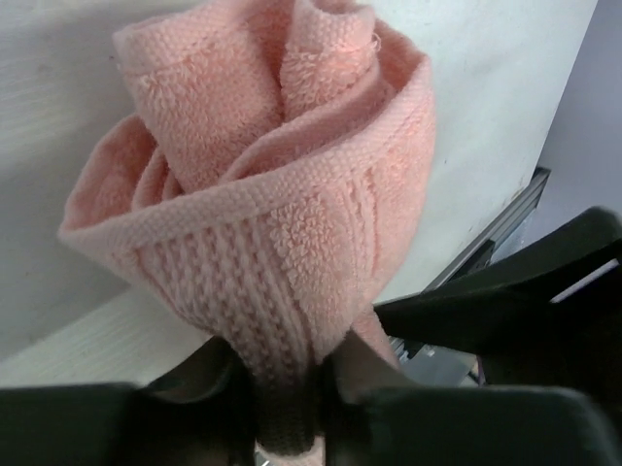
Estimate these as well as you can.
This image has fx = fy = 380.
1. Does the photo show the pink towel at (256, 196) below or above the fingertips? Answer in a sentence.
In the photo, the pink towel at (256, 196) is above the fingertips.
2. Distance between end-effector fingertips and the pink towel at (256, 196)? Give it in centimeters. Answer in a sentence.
The distance separating the pink towel from the fingertips is 8.0 centimeters.
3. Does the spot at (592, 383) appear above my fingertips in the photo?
No.
